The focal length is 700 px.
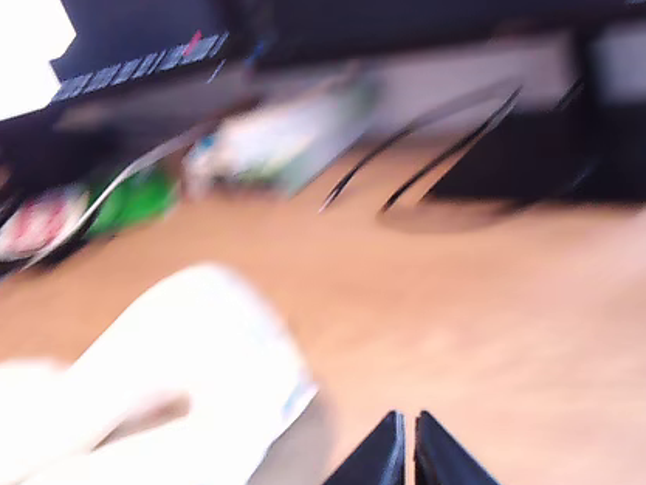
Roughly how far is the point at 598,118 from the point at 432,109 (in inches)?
7.51

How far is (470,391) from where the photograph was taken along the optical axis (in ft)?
1.11

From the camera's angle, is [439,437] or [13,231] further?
[13,231]

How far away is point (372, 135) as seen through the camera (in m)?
0.74

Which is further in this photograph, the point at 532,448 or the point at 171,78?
the point at 171,78

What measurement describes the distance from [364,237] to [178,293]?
172 millimetres

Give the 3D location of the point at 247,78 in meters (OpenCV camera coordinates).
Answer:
(-0.084, -0.185, 0.822)

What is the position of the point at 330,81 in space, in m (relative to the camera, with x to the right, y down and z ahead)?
(0.009, -0.164, 0.730)

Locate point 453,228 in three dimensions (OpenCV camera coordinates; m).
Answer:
(0.093, -0.010, 0.497)

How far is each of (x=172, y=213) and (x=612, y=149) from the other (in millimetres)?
440

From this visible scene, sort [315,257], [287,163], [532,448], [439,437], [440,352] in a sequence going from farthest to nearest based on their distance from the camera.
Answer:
1. [287,163]
2. [315,257]
3. [440,352]
4. [532,448]
5. [439,437]

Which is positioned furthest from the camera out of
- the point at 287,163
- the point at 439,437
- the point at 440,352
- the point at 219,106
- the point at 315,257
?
the point at 219,106

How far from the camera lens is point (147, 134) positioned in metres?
0.94

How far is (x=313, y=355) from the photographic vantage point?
0.42 metres

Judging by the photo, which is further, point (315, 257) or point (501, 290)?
point (315, 257)

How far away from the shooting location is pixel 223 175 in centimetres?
73.1

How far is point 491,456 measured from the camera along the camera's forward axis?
297 mm

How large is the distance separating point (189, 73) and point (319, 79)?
142 mm

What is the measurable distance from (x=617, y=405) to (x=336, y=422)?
0.455 feet

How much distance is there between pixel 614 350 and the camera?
1.066 ft

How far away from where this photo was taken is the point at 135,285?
60.7 centimetres

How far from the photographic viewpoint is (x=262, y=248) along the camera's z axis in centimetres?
58.2

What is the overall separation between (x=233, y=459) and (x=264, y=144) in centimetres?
41.4
